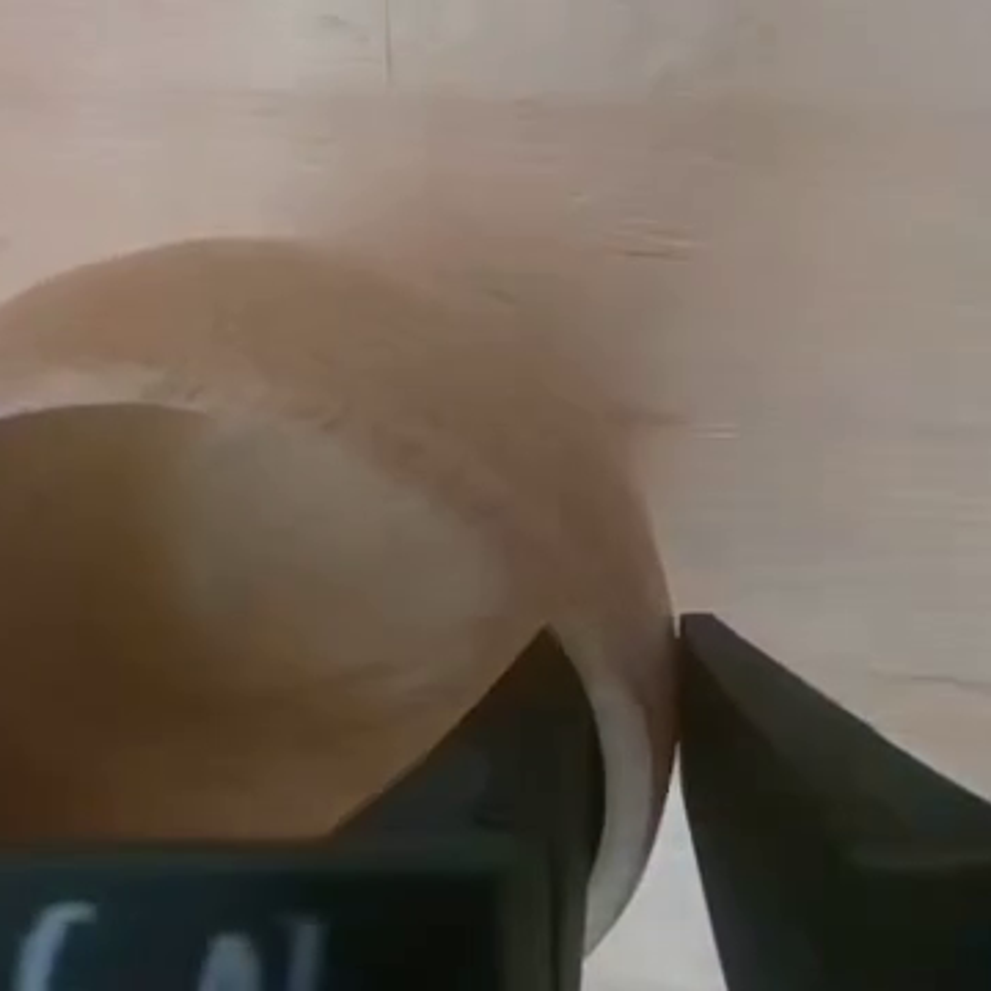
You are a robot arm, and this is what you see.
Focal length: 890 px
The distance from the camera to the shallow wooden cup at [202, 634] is 5.1 inches.
